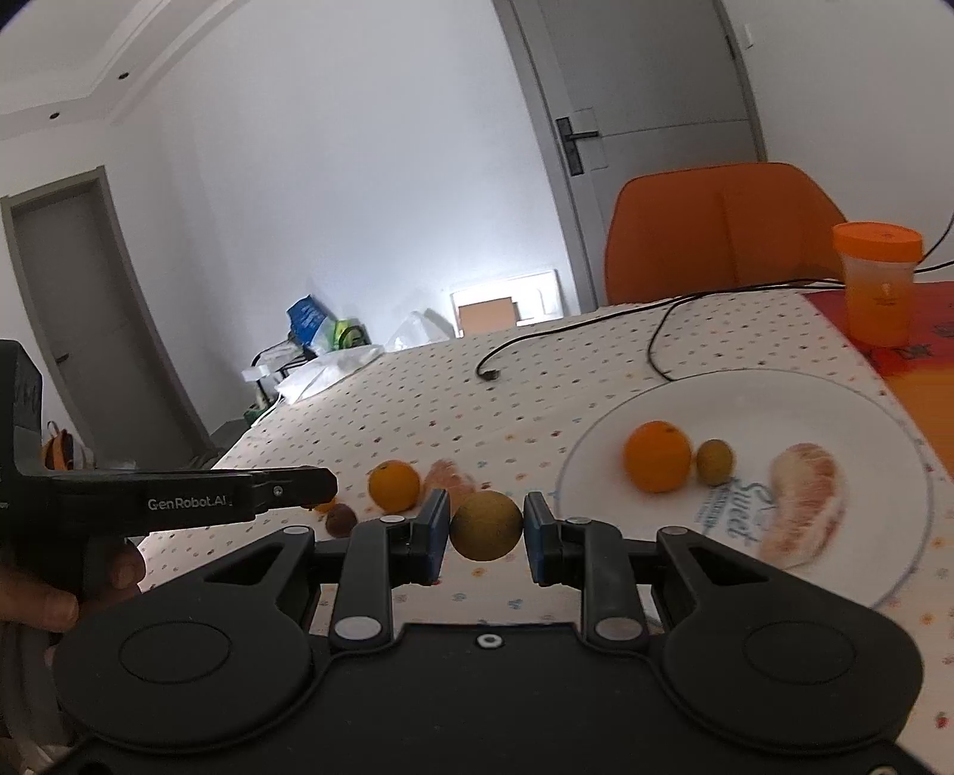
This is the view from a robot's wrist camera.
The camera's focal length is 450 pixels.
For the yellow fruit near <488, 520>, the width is two centimetres.
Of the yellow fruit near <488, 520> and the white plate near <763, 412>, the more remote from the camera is the white plate.
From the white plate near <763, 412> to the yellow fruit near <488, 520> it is twenty-three centimetres.
